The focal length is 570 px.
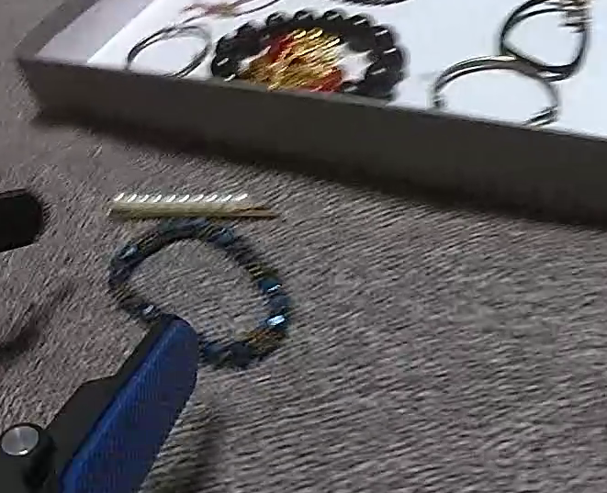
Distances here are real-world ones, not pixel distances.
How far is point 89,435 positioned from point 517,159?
0.449 ft

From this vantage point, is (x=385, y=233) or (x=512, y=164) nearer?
(x=512, y=164)

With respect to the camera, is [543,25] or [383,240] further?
[543,25]

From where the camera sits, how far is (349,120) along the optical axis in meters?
0.177

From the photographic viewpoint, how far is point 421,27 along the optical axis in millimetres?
249

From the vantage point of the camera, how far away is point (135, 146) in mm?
235

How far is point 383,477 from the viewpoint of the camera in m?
0.131

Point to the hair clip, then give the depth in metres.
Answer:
[192,204], 0.204 metres

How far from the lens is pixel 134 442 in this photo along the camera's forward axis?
92 millimetres

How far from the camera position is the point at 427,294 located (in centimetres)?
16.3

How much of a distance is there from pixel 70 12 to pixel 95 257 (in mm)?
157

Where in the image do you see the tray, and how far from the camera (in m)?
(353, 138), 0.182 m

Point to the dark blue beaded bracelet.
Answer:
[201,289]

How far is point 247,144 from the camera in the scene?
0.695 ft

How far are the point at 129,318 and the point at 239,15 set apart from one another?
0.186 m

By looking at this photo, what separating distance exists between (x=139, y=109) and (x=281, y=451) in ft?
0.491

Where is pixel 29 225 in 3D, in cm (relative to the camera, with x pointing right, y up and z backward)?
(-8.7, 0.4, -16.4)

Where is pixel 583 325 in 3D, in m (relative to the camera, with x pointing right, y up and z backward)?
(0.077, -0.024, -0.143)

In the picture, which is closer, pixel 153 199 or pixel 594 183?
pixel 594 183

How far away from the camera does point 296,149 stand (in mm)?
201
